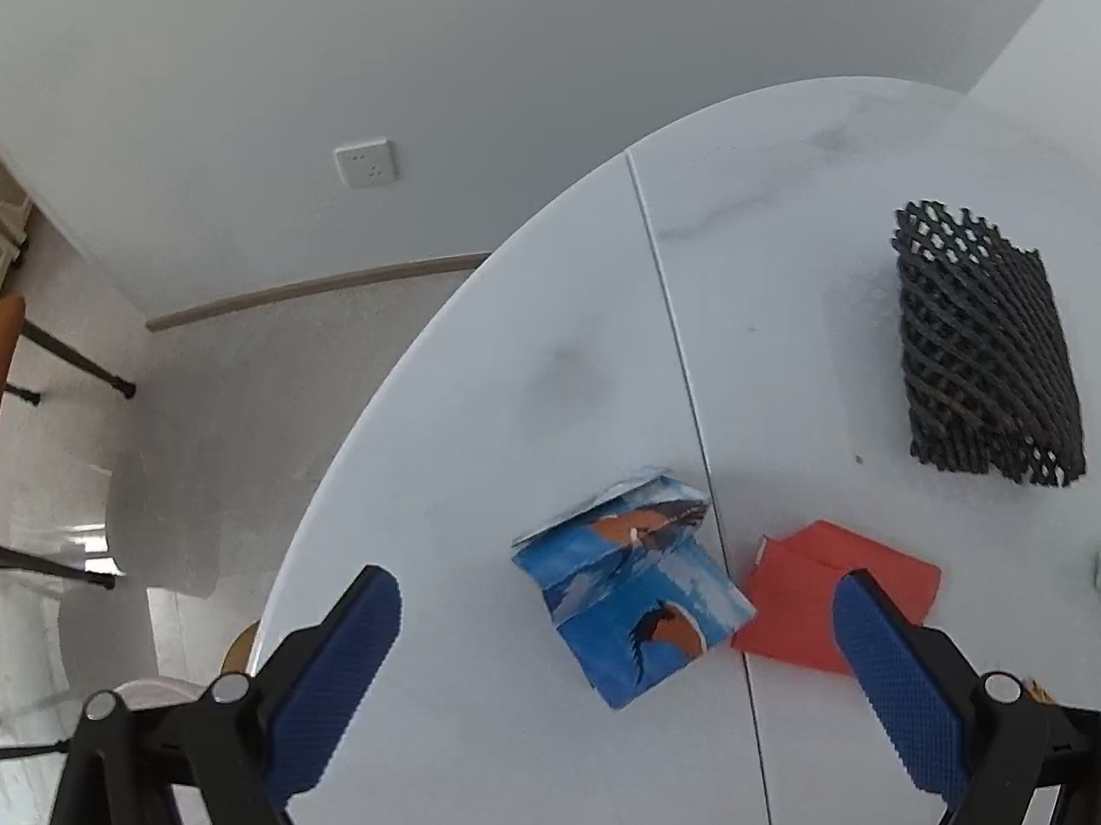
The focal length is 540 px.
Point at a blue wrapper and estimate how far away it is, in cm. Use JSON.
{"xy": [633, 596], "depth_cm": 14.4}
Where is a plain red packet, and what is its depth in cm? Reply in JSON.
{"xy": [806, 604], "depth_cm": 16.2}
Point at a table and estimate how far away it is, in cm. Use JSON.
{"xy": [468, 781], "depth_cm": 13.9}
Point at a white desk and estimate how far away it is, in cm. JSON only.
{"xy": [468, 474], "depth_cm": 16.9}
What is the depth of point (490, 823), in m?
0.136
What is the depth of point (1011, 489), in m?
0.206
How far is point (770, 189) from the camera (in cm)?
22.9
